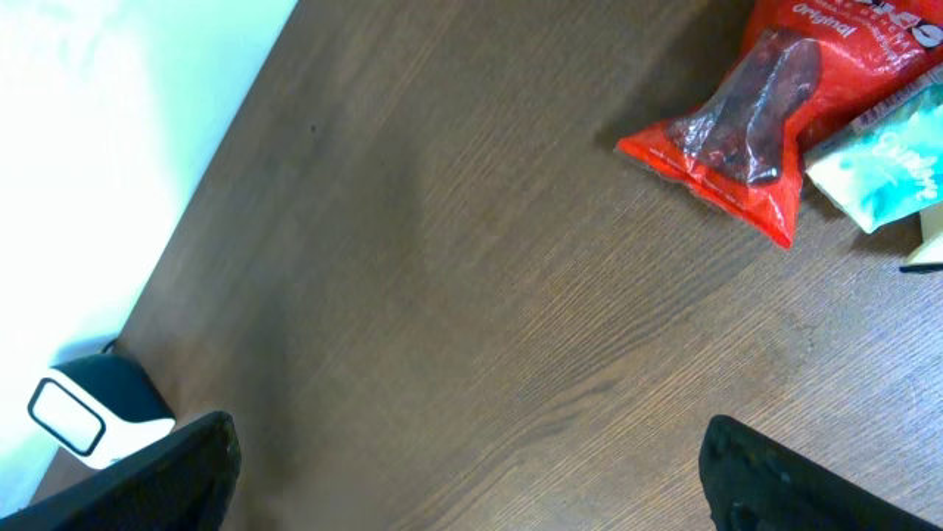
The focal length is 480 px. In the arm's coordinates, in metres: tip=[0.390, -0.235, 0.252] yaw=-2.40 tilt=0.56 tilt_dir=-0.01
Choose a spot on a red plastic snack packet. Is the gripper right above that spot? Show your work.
Red plastic snack packet: pixel (836, 52)
Where the gripper would land: (624, 296)
Error right in the picture ≈ 0.101 m
Error up in the picture ≈ 0.128 m
Picture right, in the arm's axes = (cos(yaw), sin(yaw)) = (cos(-2.40), sin(-2.40)) = (-0.737, -0.675)
Picture up, in the arm's axes = (-sin(yaw), cos(yaw)) = (0.675, -0.737)
Move = error right × picture right + error up × picture up = 0.101 × (-0.737, -0.675) + 0.128 × (0.675, -0.737) = (0.012, -0.163) m
Target = tip + move = (0.390, -0.235) + (0.012, -0.163) = (0.402, -0.398) m
Length of the move = √(0.012² + (-0.163)²) = 0.163 m
Lined up (within 0.02 m)? 0.163 ≥ 0.02, so no
